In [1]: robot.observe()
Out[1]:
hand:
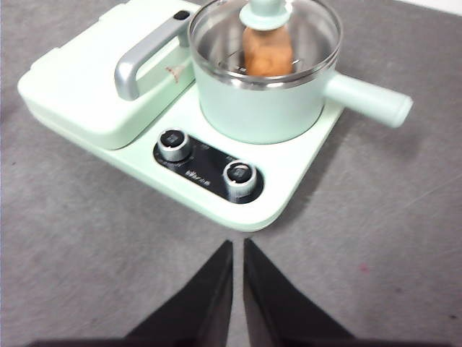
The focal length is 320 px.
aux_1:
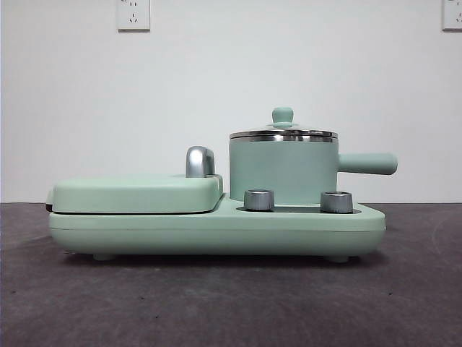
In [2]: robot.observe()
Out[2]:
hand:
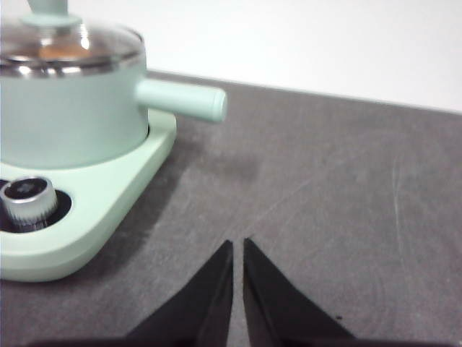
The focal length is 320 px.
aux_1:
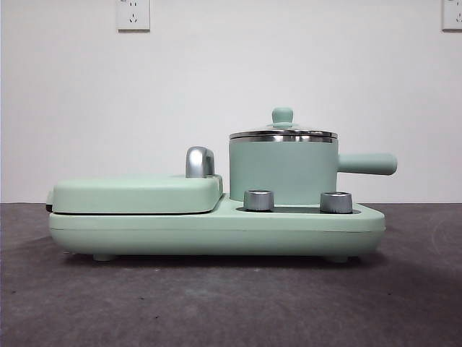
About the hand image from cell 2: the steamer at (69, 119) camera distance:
26.7 cm
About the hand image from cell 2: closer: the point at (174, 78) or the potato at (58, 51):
The potato at (58, 51)
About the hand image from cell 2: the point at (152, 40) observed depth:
71.3 cm
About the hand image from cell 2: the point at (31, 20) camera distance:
28.0 cm
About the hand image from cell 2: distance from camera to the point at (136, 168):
30.1 cm
